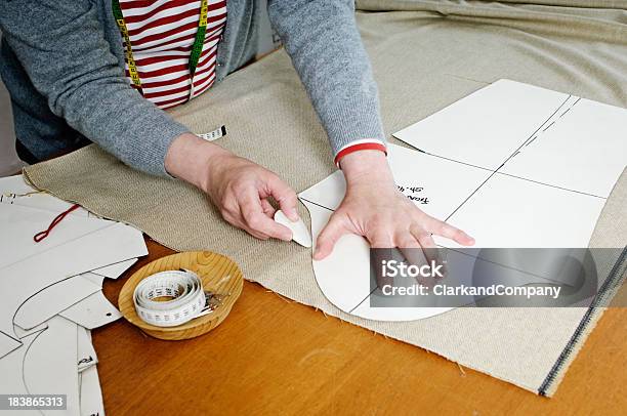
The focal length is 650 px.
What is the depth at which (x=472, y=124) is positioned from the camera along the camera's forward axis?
1163mm

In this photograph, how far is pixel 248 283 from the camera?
845 mm

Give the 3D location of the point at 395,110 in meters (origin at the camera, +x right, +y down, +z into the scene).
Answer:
(0.16, -0.19, 1.23)

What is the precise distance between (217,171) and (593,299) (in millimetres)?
522

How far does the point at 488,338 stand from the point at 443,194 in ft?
0.94

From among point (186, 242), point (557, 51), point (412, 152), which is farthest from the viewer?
point (557, 51)

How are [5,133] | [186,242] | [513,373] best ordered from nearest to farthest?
[513,373]
[186,242]
[5,133]

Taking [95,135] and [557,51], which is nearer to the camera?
[95,135]

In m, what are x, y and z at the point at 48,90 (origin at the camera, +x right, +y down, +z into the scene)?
(-0.40, -0.18, 0.99)

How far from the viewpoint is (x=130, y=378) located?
2.35 ft

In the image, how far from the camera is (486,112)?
1.20 m

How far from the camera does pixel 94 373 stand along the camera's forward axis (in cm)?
72

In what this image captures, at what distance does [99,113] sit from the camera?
0.97 metres

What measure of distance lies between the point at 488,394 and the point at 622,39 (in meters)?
1.04

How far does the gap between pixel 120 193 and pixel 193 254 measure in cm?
26

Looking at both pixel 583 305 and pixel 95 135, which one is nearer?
pixel 583 305

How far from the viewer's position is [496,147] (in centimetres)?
109

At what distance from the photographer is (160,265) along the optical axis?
32.1 inches

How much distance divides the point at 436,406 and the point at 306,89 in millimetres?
612

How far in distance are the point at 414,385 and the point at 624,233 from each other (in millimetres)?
400

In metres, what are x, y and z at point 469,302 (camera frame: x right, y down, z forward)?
(0.19, 0.11, 0.78)

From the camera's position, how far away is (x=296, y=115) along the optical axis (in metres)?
1.22

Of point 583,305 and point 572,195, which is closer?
point 583,305
